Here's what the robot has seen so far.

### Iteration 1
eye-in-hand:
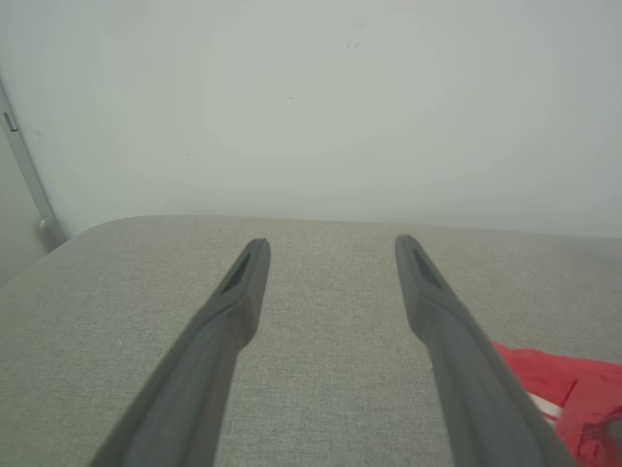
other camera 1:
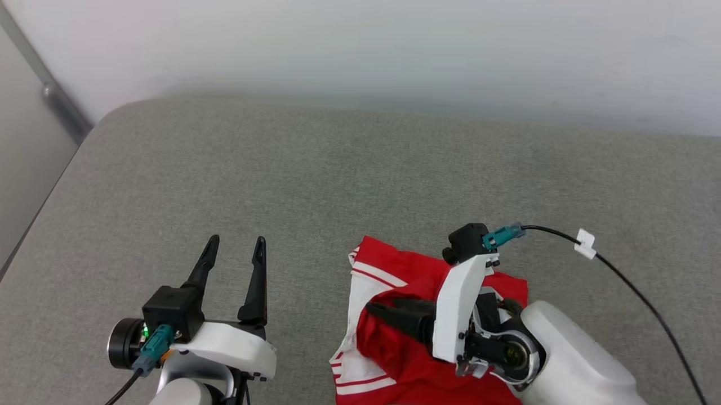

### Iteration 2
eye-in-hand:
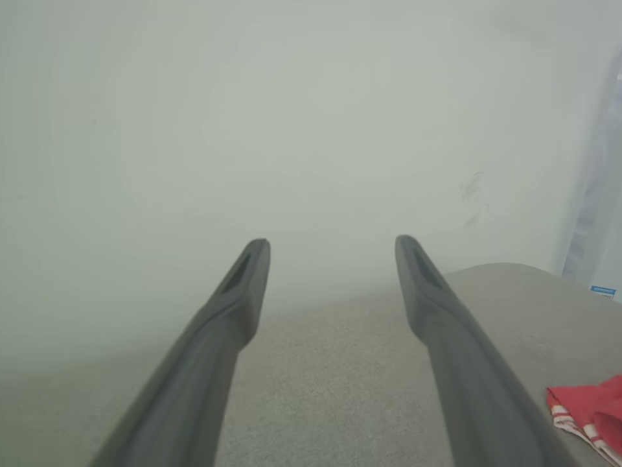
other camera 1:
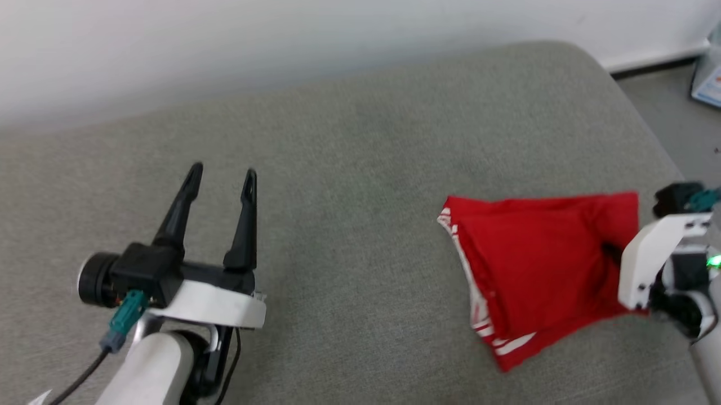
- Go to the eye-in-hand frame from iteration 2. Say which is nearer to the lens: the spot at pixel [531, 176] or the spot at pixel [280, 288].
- The spot at pixel [280, 288].
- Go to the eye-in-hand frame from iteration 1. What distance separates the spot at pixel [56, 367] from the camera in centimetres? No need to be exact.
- 28 centimetres.
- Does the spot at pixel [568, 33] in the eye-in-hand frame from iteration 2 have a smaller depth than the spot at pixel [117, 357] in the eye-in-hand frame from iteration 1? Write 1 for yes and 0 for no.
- 0
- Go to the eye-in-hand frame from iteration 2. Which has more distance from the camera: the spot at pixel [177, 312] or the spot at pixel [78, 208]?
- The spot at pixel [177, 312].
